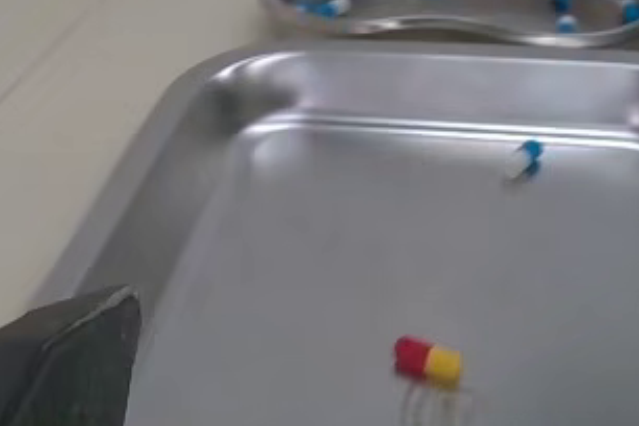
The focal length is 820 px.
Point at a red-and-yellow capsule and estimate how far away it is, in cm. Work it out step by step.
Pixel: (422, 360)
Edges: (395, 352), (460, 373)
Size in pixels = sqrt((460 - 395)^2 + (373 - 352)^2) = 68 px
Real size ≈ 1.9 cm
Depth = focal length * real size / size in pixels = 820 * 1.9 / 68 = 22.9 cm
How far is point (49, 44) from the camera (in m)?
0.399
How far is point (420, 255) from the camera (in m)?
0.265
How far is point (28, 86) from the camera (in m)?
0.370
